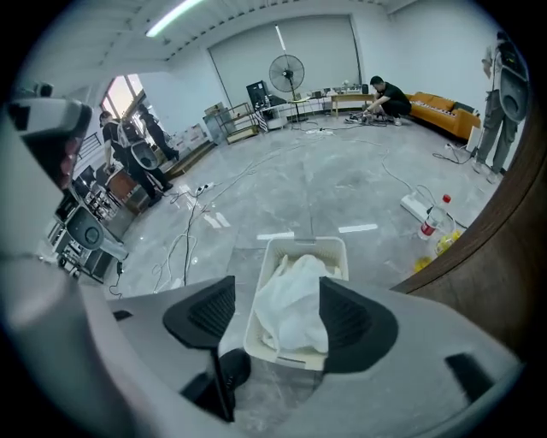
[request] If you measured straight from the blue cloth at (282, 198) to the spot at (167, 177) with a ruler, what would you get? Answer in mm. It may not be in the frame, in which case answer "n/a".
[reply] n/a
[request] what's the real distance the spot at (390, 263) to the basket at (301, 246)
Answer in mm. It may not be in the frame, in which case answer "n/a".
[reply] Just about 381 mm.
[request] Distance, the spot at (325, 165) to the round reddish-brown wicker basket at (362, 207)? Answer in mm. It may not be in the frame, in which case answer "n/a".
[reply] n/a
[request] Which one is closer up, the spot at (284, 260) or the spot at (328, 144)?
[reply] I'd say the spot at (284, 260).
